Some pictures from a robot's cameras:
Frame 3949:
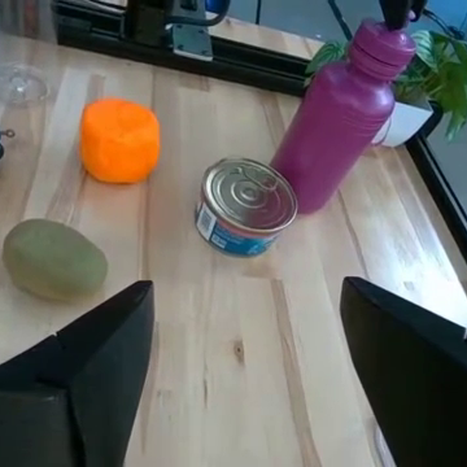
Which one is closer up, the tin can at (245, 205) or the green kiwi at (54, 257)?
green kiwi

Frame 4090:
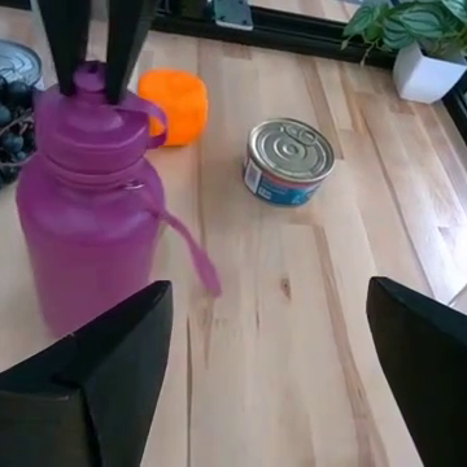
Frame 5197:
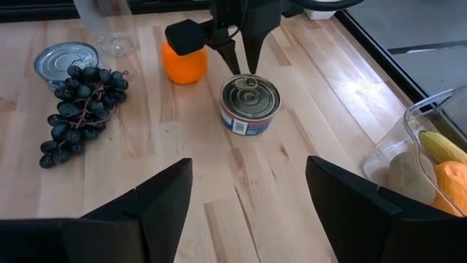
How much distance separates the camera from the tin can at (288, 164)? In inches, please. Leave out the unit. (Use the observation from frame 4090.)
15

